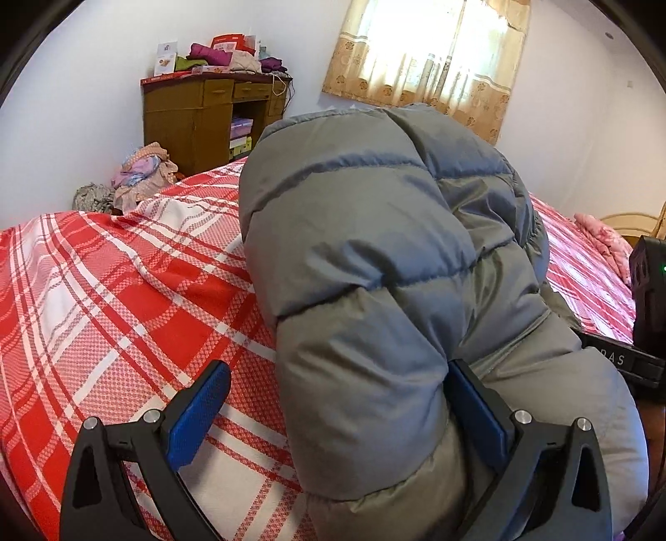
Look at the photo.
Do you have the red plaid bed in sight? Return a boolean.
Answer: True
Pixel x=334, y=208 is less than 7 centimetres from camera, true? Return a boolean.
Answer: False
what is distance between pixel x=370, y=505 and pixel x=259, y=363
Measure in cm. Just the number.
Answer: 10.1
the depth at the wooden desk? Measure in cm. Just the number.
Answer: 108.5
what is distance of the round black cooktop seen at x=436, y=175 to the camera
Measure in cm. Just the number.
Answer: No round black cooktop in view
